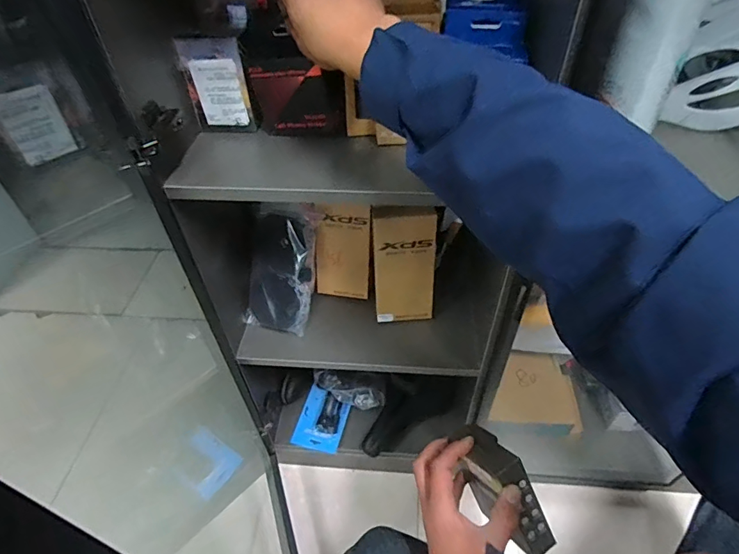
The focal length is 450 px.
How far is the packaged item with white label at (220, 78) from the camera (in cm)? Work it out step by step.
Edges: (204, 37), (225, 127)
True size ≈ 10.7 cm
Size in pixels = √((225 − 204)² + (127 − 37)²) = 92 px
Distance = focal length × true size ÷ size in pixels = 450 × 10.7 ÷ 92 = 52.3 cm
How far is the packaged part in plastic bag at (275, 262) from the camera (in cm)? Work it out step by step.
Edges: (289, 204), (276, 331)
True size ≈ 20.1 cm
Size in pixels = √((289 − 276)² + (331 − 204)²) = 128 px
Distance = focal length × true size ÷ size in pixels = 450 × 20.1 ÷ 128 = 70.7 cm
